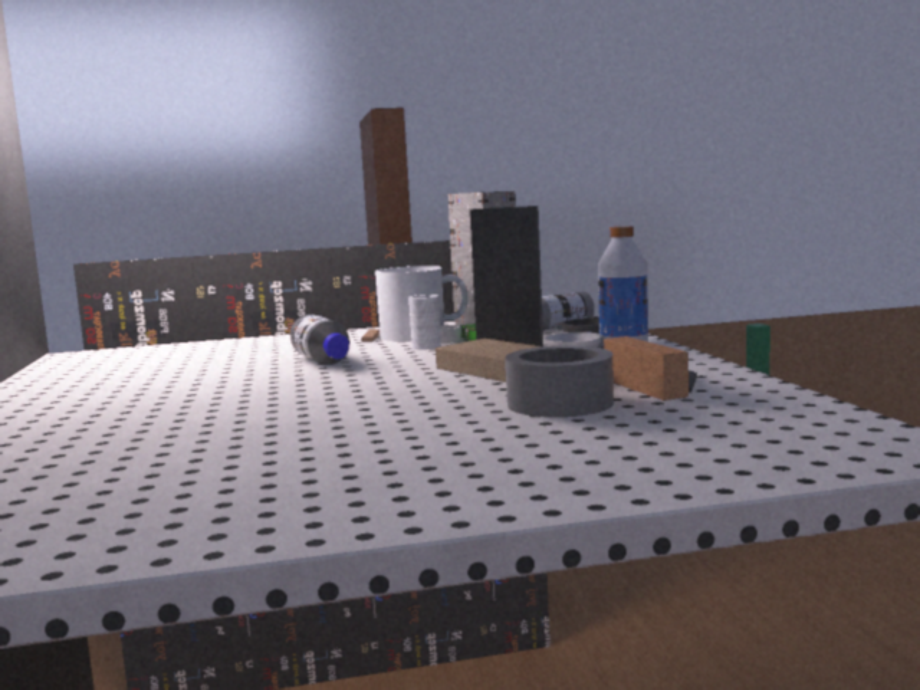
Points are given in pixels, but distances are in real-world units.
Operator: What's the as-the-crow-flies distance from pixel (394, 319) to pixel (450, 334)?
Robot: 9 centimeters
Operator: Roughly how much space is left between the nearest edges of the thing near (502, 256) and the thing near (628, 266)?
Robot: 7 centimeters
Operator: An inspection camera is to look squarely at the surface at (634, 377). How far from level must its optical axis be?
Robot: 0 deg
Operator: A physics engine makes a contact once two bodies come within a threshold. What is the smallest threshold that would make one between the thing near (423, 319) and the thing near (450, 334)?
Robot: 1 centimeter
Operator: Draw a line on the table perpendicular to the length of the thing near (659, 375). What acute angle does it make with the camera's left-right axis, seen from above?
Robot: 20 deg
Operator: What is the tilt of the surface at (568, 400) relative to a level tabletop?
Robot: 90 deg
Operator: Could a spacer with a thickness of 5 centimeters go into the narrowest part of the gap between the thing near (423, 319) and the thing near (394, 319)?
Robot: no
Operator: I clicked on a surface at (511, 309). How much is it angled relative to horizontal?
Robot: 90 deg
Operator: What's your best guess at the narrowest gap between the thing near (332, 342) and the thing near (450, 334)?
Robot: 15 centimeters
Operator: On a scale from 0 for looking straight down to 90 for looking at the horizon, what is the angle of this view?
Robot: 80 deg
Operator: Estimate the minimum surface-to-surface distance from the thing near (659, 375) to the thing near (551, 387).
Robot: 4 centimeters
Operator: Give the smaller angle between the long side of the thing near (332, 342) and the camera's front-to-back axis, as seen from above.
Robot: 27 deg
